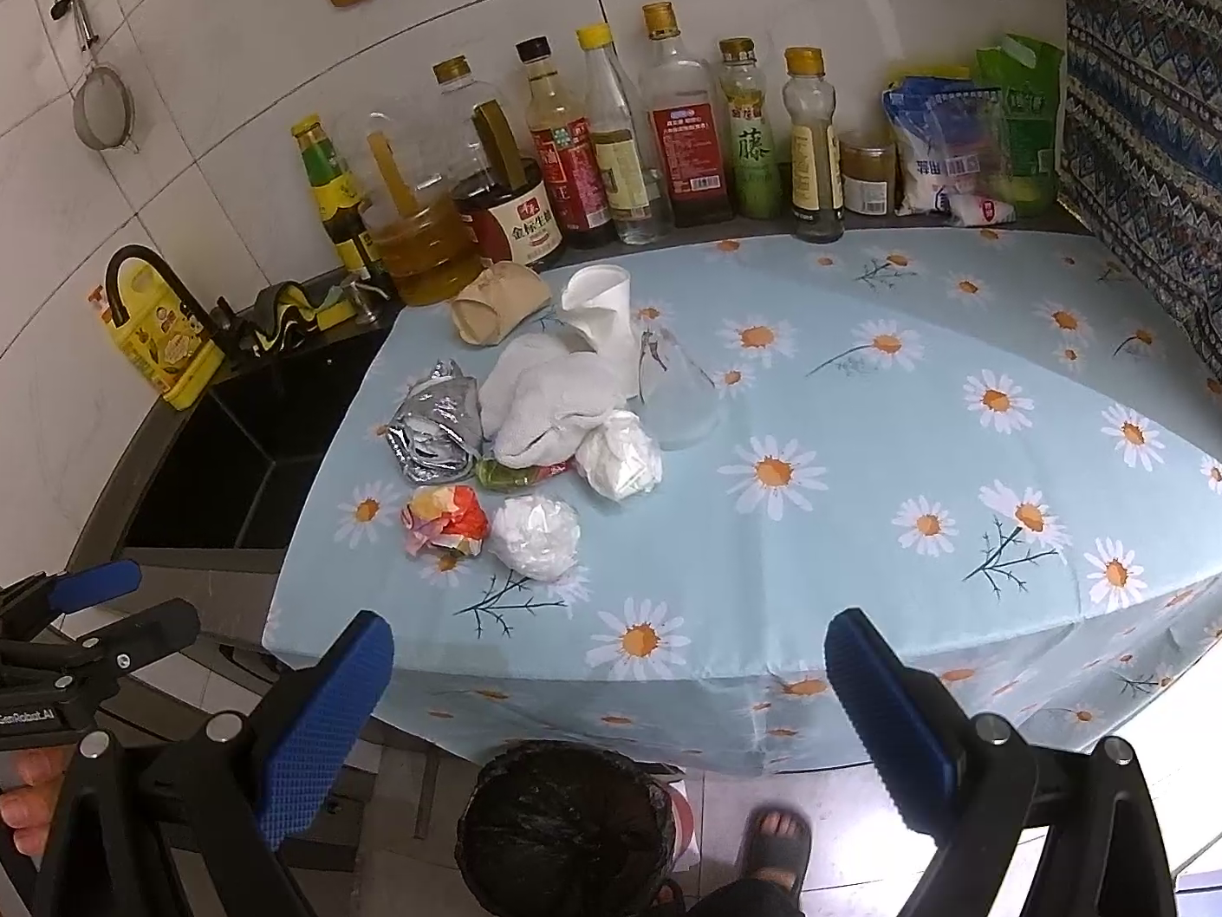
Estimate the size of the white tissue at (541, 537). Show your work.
Actual span ≈ 5.0 cm
Edge pixels: (492, 521), (576, 549)
Span in the image = sqrt((576 - 492)^2 + (549 - 521)^2) = 89 px
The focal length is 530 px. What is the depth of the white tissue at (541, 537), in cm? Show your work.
Distance from the camera = focal length * actual span / span in the image = 530 * 5.0 / 89 = 29.8 cm
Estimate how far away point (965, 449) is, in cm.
28.9
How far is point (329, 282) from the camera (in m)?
0.657
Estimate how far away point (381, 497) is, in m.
0.397
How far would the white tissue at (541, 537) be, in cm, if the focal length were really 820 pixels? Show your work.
Distance from the camera = focal length * actual span / span in the image = 820 * 5.0 / 89 = 46.1 cm
